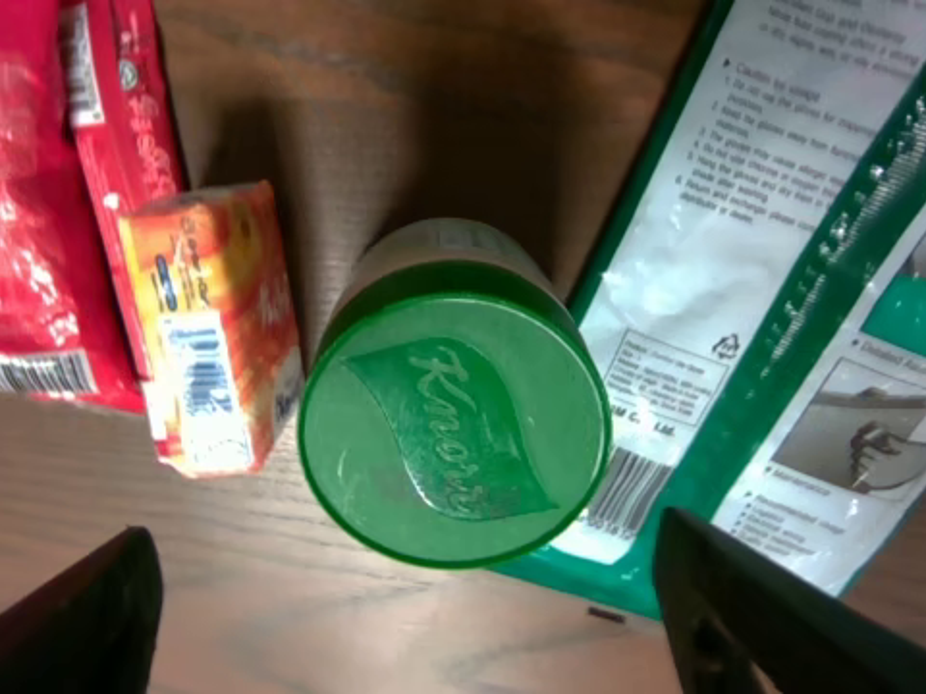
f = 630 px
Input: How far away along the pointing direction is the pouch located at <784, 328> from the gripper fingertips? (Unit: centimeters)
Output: about 10.1 centimeters
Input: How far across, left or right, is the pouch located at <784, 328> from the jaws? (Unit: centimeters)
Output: 11.8 centimeters to the right
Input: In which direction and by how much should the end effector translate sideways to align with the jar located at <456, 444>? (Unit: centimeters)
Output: 1.2 centimeters to the right
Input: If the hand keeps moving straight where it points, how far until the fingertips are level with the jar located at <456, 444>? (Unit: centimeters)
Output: about 2.5 centimeters
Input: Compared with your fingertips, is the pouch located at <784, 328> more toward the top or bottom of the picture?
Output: top
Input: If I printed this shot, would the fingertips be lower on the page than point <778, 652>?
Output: no
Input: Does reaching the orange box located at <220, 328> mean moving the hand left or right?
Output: left
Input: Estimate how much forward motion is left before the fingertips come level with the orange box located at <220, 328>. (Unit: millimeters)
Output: about 74 millimeters
